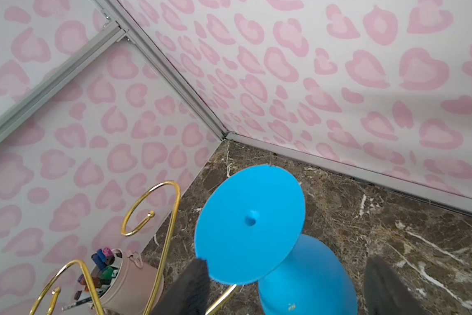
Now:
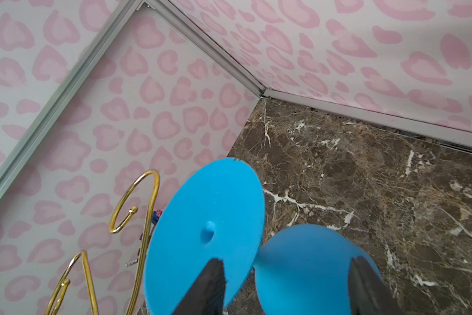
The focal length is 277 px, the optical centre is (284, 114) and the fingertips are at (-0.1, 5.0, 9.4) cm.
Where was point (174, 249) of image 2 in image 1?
[220, 231]
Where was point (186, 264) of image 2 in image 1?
[235, 242]
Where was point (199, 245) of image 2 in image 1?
[245, 226]
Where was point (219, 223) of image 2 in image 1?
[262, 212]
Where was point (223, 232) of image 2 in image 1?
[266, 219]
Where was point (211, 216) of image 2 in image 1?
[254, 207]
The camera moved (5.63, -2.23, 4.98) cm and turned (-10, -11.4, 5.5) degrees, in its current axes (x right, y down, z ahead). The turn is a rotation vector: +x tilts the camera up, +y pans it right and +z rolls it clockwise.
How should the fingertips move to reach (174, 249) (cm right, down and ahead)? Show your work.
Same point in image 1: (220, 231)
Lens distortion: small
Without the rotation = (220, 231) rotated by (10, 11.4, -5.5) degrees = (287, 178)
Shift in x = 287 - 174 = 113 px
Pixels from centre = 287 - 284 = 3 px
Depth = (focal length * move right - pixels from centre * move ahead) / shift = (277 * 5.63 - 3 * 4.98) / 113 = (1559.51 - 14.94) / 113 = 1544.57 / 113 = 13.7 cm
Right of the camera: about -5.4 cm
Down from the camera: about 6.3 cm
Offset = (right, down, depth) - fingertips = (-5.4, 6.3, 13.7) - (-0.1, 5.0, 9.4) = (-5.3, 1.3, 4.3) cm
Between the fingers? no
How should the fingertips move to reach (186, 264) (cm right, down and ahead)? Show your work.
Same point in image 1: (235, 242)
Lens distortion: small
Without the rotation = (235, 242) rotated by (10, 11.4, -5.5) degrees = (301, 187)
Shift in x = 301 - 186 = 115 px
Pixels from centre = 301 - 284 = 17 px
Depth = (focal length * move right - pixels from centre * move ahead) / shift = (277 * 5.63 - 17 * 4.98) / 115 = (1559.51 - 84.66) / 115 = 1474.85 / 115 = 12.8 cm
Right of the camera: about -4.5 cm
Down from the camera: about 6.4 cm
Offset = (right, down, depth) - fingertips = (-4.5, 6.4, 12.8) - (-0.1, 5.0, 9.4) = (-4.4, 1.4, 3.4) cm
Between the fingers? no
